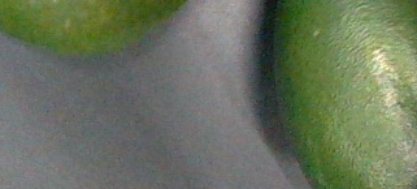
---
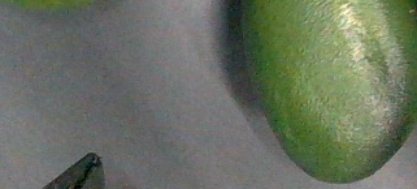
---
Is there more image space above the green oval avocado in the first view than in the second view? yes
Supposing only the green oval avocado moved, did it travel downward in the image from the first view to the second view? no
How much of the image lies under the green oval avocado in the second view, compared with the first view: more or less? more
